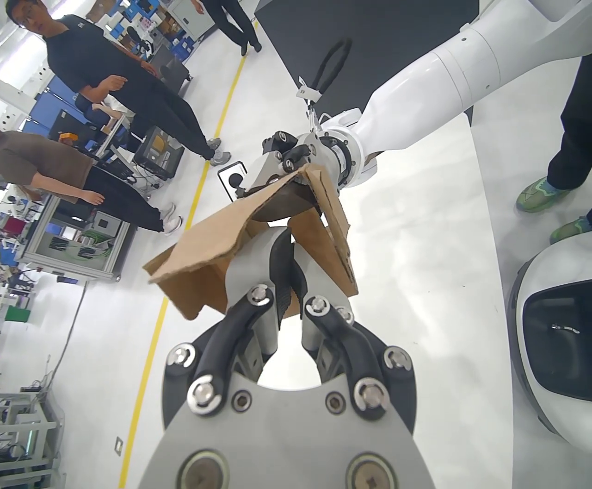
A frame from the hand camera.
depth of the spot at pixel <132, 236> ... 2.75 m.
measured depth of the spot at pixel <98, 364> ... 2.22 m.
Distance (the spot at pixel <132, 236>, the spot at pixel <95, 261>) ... 0.49 m.
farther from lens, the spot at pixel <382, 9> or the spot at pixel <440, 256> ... The spot at pixel <382, 9>.
